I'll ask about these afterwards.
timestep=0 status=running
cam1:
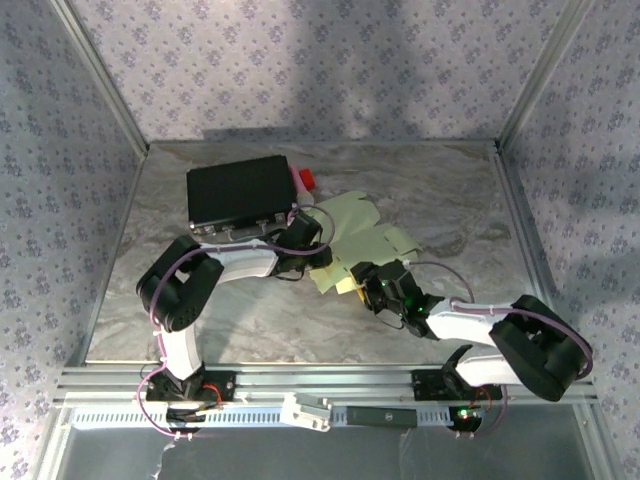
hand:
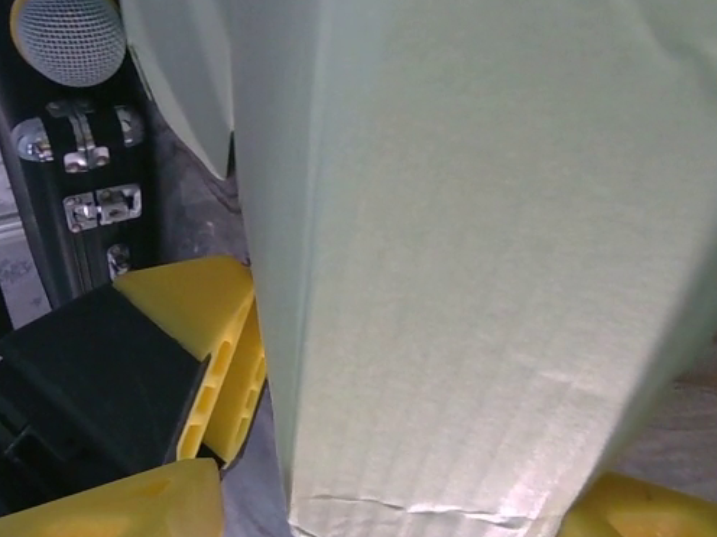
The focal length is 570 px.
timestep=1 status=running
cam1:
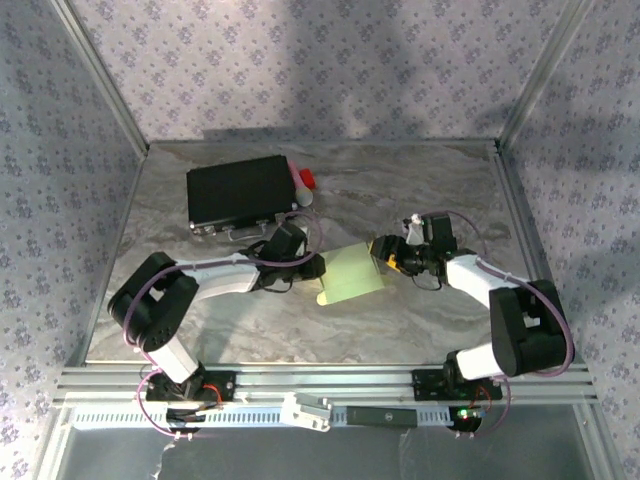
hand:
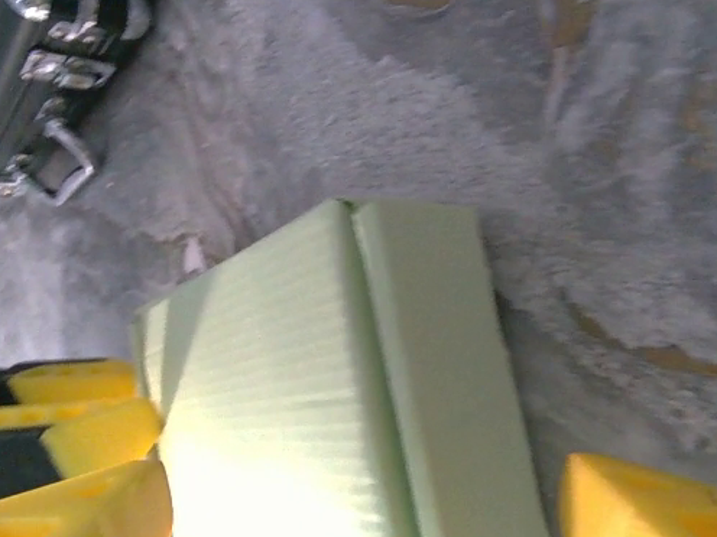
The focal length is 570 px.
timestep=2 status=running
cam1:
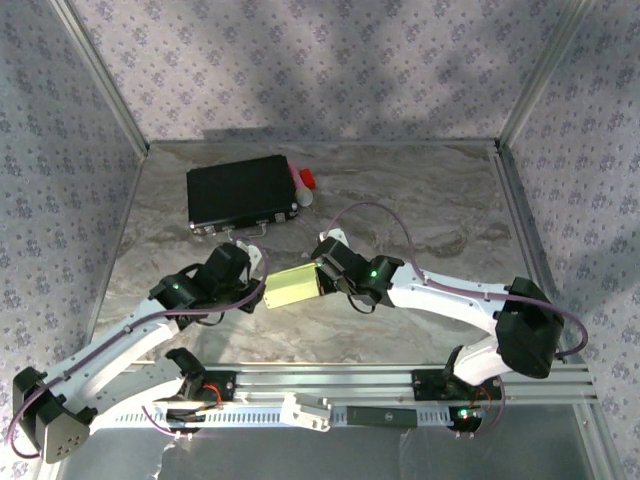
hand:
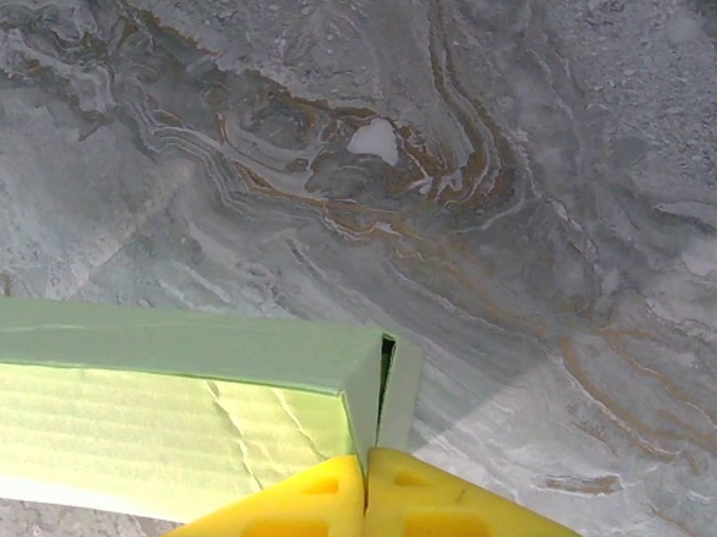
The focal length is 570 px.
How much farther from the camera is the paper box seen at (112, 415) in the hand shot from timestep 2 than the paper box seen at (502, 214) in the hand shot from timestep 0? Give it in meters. 0.040
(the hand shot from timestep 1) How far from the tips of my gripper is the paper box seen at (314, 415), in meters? 0.036
